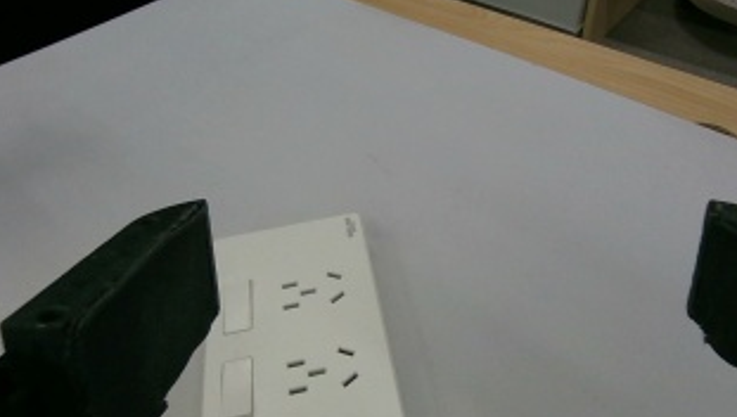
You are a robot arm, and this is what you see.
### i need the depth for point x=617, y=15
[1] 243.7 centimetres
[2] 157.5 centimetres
[2]

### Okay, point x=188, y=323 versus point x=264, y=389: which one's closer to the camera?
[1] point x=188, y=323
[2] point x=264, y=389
[1]

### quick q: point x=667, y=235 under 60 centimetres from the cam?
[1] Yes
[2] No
[1]

